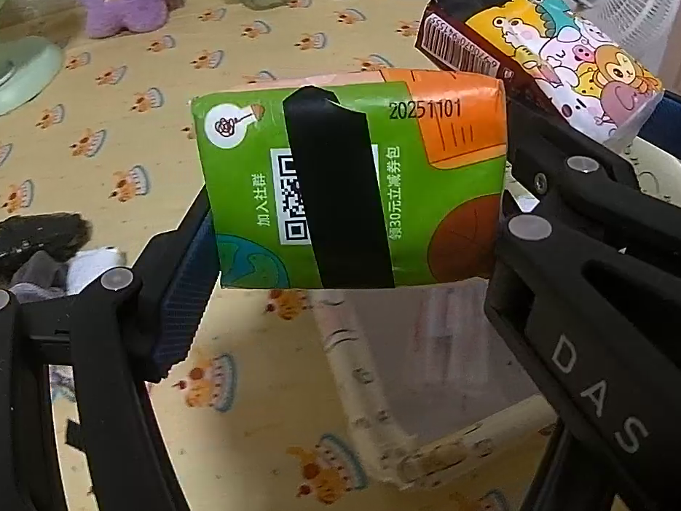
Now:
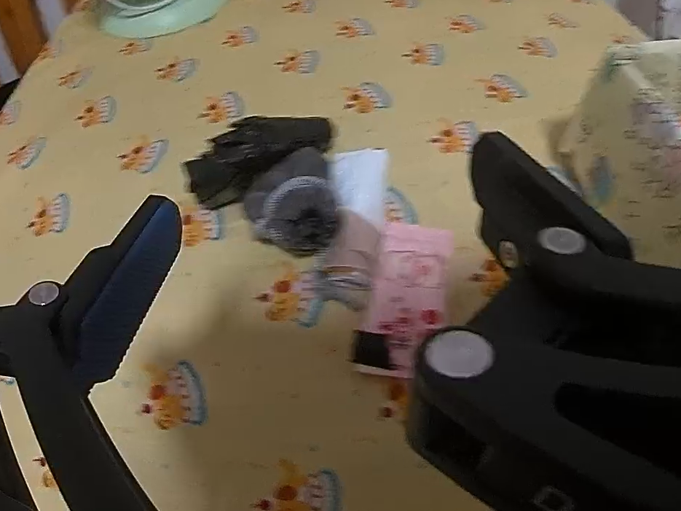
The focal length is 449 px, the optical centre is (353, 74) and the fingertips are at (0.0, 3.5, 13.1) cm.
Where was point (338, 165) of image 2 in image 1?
[72, 265]
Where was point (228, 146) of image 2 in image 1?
out of view
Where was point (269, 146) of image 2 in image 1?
[13, 249]
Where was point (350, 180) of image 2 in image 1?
[77, 282]
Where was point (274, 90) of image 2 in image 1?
[61, 176]
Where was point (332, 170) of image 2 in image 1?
[68, 271]
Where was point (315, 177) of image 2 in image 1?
[36, 282]
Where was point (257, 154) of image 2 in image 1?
[3, 258]
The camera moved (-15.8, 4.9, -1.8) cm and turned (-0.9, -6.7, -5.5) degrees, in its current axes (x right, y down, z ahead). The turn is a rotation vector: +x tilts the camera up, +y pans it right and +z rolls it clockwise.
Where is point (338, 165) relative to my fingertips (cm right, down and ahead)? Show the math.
In image 1: (72, 265)
Lens distortion: too large to triangulate
Depth: about 27.9 cm
Right of the camera = (x - centre x) * depth / focal length = (338 - 353) * 27.9 / 449 = -0.9 cm
Down from the camera = (y - centre y) * depth / focal length = (165 - 74) * 27.9 / 449 = 5.7 cm
From the fingertips = (right, down, depth) - fingertips = (-0.9, 5.7, 27.9) - (0.0, 3.5, 13.1) = (-0.9, 2.2, 14.8) cm
Is that point where the fingertips would close? no
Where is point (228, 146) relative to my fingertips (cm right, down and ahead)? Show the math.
In image 1: out of view, so can't triangulate
Depth: about 25.3 cm
Right of the camera: about -7.3 cm
Down from the camera: about 4.2 cm
From the fingertips = (right, down, depth) - fingertips = (-7.3, 4.2, 25.3) - (0.0, 3.5, 13.1) = (-7.3, 0.7, 12.2) cm
Is that point where the fingertips would close? no
